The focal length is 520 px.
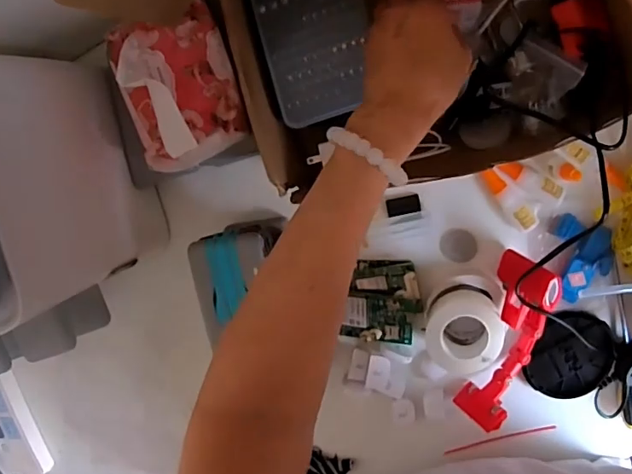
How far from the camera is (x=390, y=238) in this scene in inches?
18.21

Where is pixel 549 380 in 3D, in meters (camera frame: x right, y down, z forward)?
(0.218, 0.138, 0.448)

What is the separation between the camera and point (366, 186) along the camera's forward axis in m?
0.30

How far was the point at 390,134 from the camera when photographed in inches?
12.12

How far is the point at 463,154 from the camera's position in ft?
1.30

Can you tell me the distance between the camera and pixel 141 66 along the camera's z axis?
379 mm

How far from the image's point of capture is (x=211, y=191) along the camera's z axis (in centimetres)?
49.9

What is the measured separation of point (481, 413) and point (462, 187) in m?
0.21

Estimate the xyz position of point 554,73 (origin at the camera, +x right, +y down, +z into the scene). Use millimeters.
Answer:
(178, -130, 360)

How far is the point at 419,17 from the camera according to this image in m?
0.32

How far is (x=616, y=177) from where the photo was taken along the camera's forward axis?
39.5 centimetres

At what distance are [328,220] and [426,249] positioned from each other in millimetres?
182

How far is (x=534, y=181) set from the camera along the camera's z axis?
16.42 inches

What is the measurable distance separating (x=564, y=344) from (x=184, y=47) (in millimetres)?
425

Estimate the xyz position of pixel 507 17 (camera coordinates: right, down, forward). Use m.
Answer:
(0.154, -0.190, 0.397)

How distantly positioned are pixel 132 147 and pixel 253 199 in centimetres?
13.2
